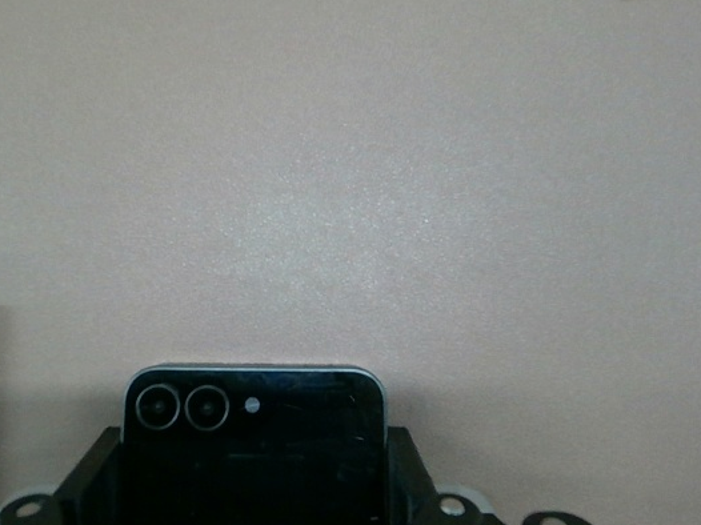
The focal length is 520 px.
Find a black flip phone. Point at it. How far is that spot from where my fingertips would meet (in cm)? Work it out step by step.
Where the fingertips would meet: pixel (255, 447), depth ≈ 16.4 cm
Black flip phone: pixel (252, 465), depth ≈ 13.6 cm
Forward = object depth - fingertip depth = 13.6 - 16.4 = -2.8 cm
Right of the fingertips ≈ 0.1 cm
Down from the fingertips ≈ -0.6 cm
Distance = sqrt(forward^2 + right^2 + down^2) = sqrt((-2.8)^2 + 0.1^2 + (-0.6)^2) = 2.9 cm
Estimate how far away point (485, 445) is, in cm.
14.9
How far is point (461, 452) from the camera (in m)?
0.15
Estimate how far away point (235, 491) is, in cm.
13.5
